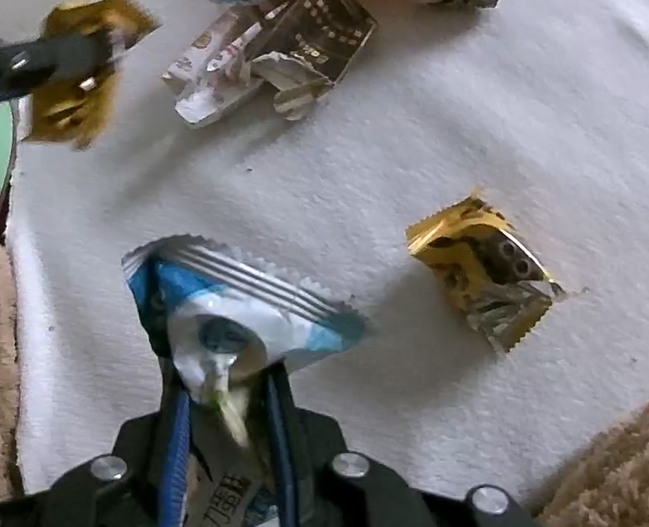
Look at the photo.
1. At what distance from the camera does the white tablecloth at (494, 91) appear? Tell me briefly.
That's 22.8 centimeters.
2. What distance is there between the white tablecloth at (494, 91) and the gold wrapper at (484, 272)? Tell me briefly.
The distance is about 12.0 centimeters.
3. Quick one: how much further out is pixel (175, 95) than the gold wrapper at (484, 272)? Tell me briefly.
12.4 centimeters.
